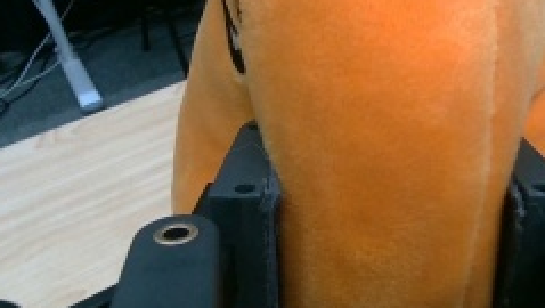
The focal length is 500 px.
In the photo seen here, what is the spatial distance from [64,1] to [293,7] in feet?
6.93

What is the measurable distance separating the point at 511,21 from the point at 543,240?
0.119ft

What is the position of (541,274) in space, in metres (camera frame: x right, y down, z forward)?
(0.046, 0.021, 0.079)

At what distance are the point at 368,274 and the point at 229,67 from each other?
4.9 centimetres

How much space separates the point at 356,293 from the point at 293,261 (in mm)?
12

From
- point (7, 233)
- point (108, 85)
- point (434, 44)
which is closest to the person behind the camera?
point (434, 44)

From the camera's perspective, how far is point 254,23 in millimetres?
82

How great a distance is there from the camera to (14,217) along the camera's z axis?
1.205 feet

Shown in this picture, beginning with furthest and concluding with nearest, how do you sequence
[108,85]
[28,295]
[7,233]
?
[108,85], [7,233], [28,295]

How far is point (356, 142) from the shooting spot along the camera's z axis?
7.6cm

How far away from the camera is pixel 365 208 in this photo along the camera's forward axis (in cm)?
7.8

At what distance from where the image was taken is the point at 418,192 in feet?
0.25

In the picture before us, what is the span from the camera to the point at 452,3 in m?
0.07

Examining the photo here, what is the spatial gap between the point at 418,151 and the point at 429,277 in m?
0.02

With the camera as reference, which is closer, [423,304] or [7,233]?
[423,304]

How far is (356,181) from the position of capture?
0.08 meters

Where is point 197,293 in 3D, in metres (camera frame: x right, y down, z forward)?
(-0.009, 0.018, 0.066)

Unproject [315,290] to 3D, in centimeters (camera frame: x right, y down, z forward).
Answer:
(0.8, 2.4, 8.4)

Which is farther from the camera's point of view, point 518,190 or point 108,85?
point 108,85

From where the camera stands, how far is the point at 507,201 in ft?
0.26

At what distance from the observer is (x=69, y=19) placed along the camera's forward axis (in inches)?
80.28

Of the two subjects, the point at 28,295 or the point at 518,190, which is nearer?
the point at 518,190
